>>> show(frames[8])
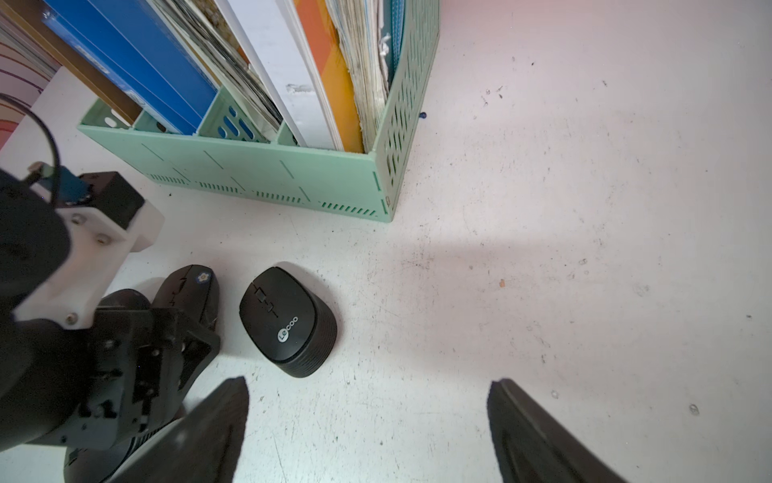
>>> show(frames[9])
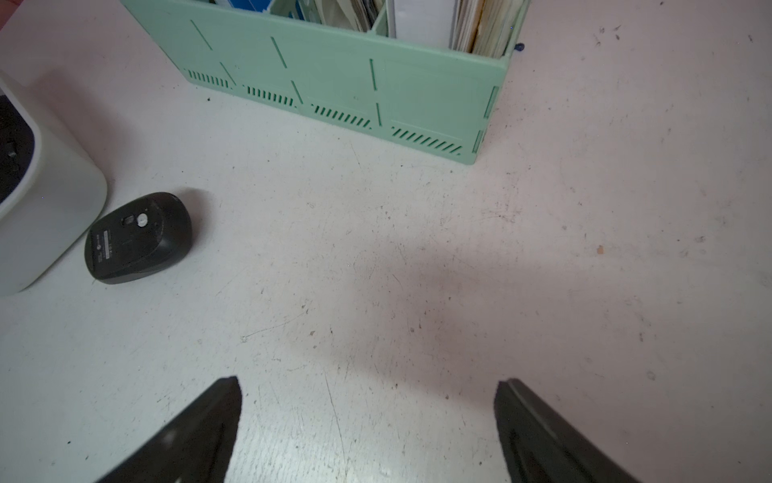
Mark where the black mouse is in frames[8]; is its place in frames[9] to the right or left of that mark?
left

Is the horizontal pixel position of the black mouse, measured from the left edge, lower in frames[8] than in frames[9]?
no

